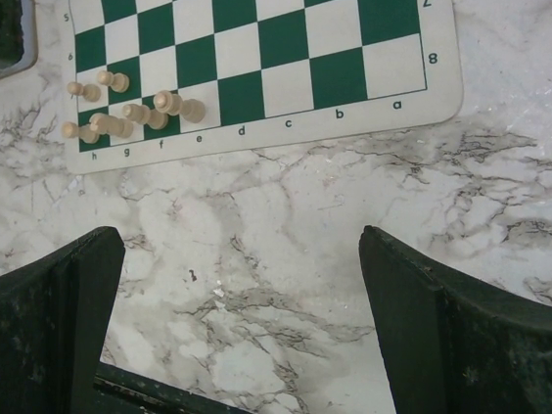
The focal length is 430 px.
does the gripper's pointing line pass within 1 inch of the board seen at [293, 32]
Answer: no
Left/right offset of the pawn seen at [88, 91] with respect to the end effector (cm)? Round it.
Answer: 14 centimetres left
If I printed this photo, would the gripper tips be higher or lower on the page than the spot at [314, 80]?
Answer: lower
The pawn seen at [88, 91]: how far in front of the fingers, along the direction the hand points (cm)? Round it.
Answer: approx. 22 centimetres
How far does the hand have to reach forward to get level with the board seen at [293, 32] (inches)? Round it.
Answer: approx. 8 inches
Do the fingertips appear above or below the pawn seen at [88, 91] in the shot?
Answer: below
